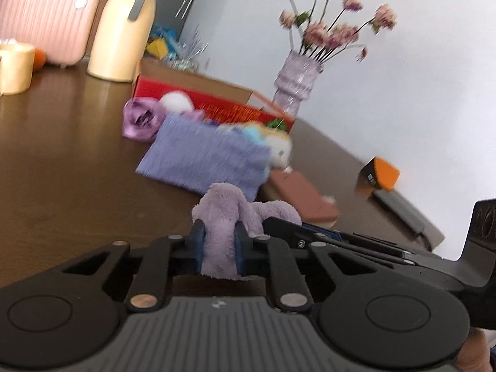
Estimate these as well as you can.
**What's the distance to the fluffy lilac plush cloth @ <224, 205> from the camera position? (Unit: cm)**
14.7 cm, roughly.

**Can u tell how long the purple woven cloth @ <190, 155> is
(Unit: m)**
Approximately 0.138 m.

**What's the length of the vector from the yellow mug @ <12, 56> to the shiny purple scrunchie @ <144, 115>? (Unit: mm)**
About 269 mm, straight-line.

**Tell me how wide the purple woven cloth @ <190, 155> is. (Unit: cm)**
I'd say 7.9 cm.

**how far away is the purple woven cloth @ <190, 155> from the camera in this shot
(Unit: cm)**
About 28.5 cm from the camera.

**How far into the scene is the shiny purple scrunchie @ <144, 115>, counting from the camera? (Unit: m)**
Somewhere near 0.351 m.

